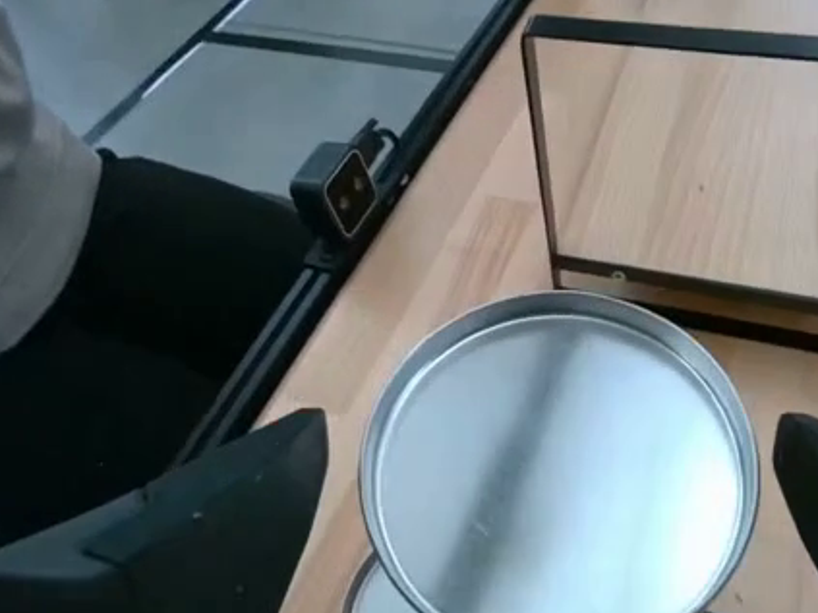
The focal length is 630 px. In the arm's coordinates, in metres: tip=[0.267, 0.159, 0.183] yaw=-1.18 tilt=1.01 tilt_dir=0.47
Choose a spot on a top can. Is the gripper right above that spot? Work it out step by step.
Top can: at (554, 492)
Going straight down, the gripper lands at: (558, 449)
Gap right in the picture ≈ -0.001 m
Gap up in the picture ≈ -0.008 m
Picture right, in the arm's axes = (cos(yaw), sin(yaw)) = (cos(-1.18), sin(-1.18)) = (0.381, -0.925)
Picture up, in the arm's axes = (-sin(yaw), cos(yaw)) = (0.925, 0.381)
Move = gap right × picture right + gap up × picture up = -0.001 × (0.381, -0.925) + (-0.008) × (0.925, 0.381) = (-0.008, -0.002) m
Target = tip + move = (0.267, 0.159) + (-0.008, -0.002) = (0.259, 0.157) m
Distance to move = √((-0.008)² + (-0.002)²) = 0.008 m
Lined up (within 0.02 m)? 0.008 < 0.02, so yes
